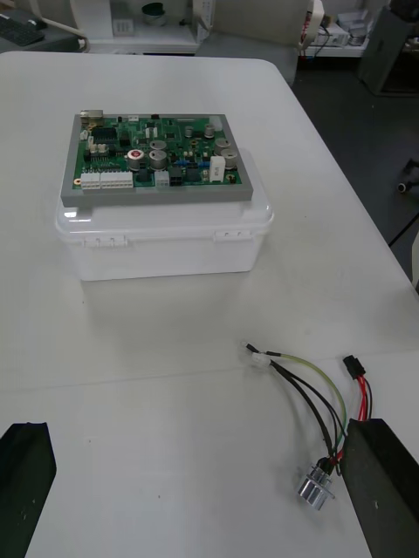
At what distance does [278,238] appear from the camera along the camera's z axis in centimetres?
53.7

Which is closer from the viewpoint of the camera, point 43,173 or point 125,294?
point 125,294

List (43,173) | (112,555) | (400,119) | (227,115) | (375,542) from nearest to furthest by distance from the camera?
(375,542) < (112,555) < (43,173) < (227,115) < (400,119)

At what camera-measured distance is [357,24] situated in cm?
253.3

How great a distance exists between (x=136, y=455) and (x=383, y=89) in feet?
9.726

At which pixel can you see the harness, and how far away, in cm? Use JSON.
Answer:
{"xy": [313, 409], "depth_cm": 37.2}

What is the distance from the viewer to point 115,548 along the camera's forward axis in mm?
289

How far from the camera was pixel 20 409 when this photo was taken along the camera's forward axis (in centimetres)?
35.0

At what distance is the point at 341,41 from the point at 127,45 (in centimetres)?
157.1

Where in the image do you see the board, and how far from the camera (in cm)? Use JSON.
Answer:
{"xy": [157, 166], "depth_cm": 36.2}

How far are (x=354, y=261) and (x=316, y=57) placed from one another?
271.8cm

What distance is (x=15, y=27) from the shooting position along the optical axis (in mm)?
1524

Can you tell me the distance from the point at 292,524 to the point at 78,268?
350 millimetres

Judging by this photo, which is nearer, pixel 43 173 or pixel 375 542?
pixel 375 542

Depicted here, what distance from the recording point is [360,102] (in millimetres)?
2392

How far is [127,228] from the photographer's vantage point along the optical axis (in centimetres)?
36.4

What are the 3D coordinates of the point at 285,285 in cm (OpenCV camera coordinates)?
(11.0, 1.1, 48.1)

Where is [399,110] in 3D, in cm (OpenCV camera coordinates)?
(135.3, -117.9, 237.8)

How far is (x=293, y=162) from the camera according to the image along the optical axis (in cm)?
67.2
